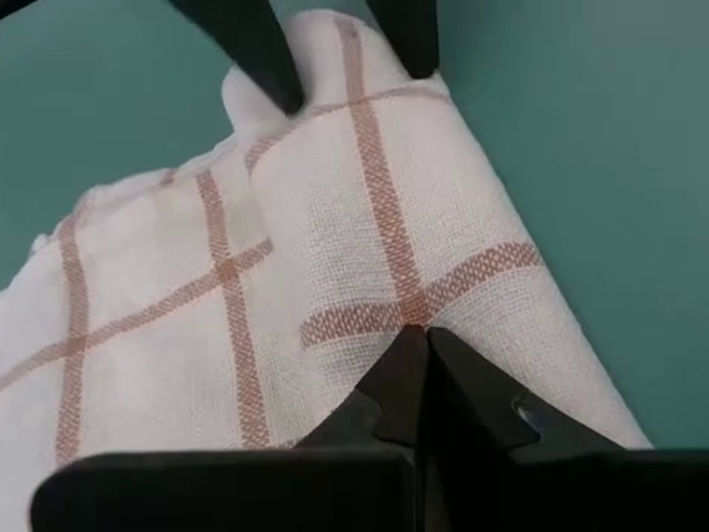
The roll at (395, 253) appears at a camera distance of 11 centimeters.
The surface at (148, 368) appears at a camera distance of 13 centimeters.
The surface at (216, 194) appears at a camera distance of 14 centimeters.
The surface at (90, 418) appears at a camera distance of 13 centimeters.
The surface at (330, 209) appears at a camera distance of 11 centimeters.
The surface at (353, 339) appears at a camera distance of 11 centimeters.
